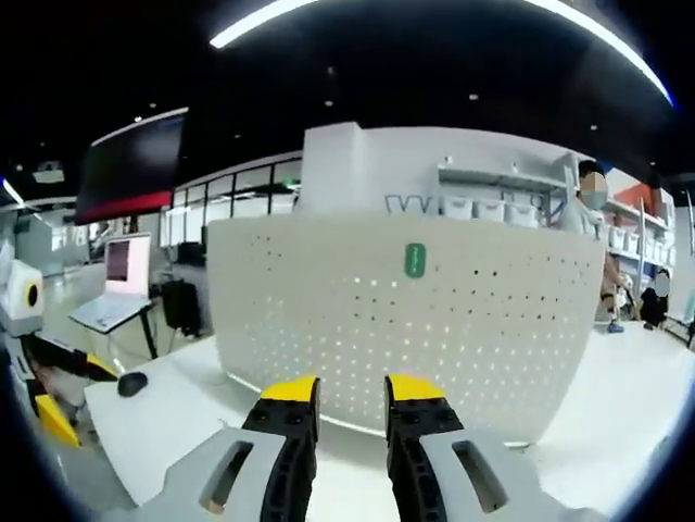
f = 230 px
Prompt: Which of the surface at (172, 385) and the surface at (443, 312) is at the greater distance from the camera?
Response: surface at (172, 385)

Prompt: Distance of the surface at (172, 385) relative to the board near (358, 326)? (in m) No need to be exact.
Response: 0.5

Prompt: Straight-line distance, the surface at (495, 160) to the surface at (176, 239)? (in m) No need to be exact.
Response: 6.7

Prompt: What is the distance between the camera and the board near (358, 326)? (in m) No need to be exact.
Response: 0.3

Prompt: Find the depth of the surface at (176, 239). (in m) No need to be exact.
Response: 4.6

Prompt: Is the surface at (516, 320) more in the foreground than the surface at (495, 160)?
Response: Yes

